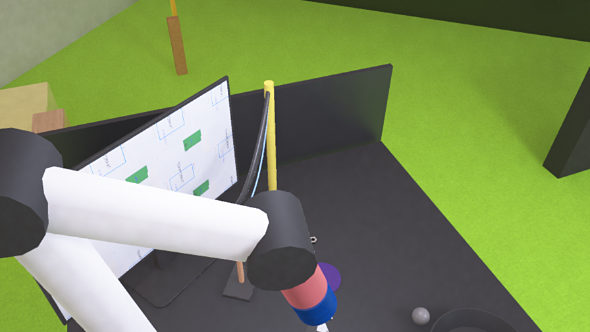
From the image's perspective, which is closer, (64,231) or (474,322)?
(64,231)

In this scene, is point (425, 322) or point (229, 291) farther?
point (229, 291)

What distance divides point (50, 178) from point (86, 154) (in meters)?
0.87

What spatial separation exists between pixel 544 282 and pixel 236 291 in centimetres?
157.4

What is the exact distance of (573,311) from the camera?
1986mm

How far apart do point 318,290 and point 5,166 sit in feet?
1.52

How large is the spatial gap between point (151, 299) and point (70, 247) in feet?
2.23

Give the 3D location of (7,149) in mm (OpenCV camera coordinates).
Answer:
(-313, -18, 502)

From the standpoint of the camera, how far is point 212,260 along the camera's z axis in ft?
4.23

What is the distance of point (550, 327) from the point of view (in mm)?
1930

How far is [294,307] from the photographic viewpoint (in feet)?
2.48

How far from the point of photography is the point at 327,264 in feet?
4.23

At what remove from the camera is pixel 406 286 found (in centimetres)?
124.0

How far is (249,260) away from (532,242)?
6.794ft

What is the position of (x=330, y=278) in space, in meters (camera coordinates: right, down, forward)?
(0.097, 0.306, 1.253)

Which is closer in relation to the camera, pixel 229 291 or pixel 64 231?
pixel 64 231

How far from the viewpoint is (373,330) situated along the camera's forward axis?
1145 mm

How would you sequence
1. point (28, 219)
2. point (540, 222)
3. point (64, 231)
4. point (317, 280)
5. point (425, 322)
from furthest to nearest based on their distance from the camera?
point (540, 222), point (425, 322), point (317, 280), point (64, 231), point (28, 219)

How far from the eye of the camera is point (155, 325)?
115.1 cm

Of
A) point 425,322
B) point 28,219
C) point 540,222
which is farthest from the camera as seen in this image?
point 540,222

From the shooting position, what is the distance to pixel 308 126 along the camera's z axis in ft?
5.12

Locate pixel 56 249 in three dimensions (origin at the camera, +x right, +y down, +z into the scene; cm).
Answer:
(-28.5, 10.0, 55.2)

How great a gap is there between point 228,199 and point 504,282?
138.1cm
